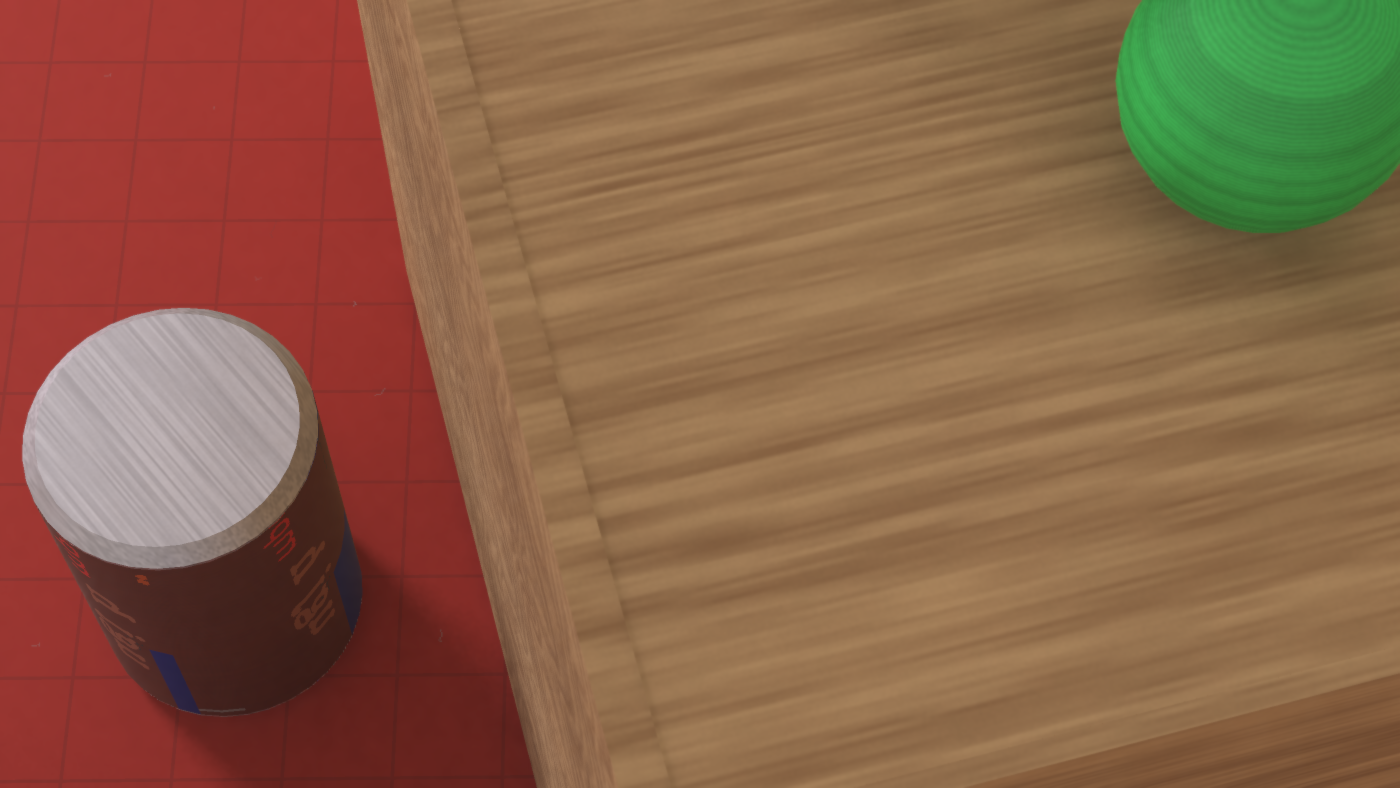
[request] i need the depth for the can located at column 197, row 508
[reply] It's roughly 0.592 m from the lens.
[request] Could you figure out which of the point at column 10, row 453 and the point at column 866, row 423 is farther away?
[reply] The point at column 10, row 453 is deeper.
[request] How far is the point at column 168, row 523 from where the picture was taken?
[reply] It's 0.590 m away.
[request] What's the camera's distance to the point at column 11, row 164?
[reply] 0.770 m from the camera.
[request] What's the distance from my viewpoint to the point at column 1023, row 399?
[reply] It's about 0.370 m away.
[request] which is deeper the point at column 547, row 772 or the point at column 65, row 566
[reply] That's the point at column 65, row 566.
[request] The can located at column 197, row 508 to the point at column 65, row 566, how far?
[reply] Looks like 0.130 m.
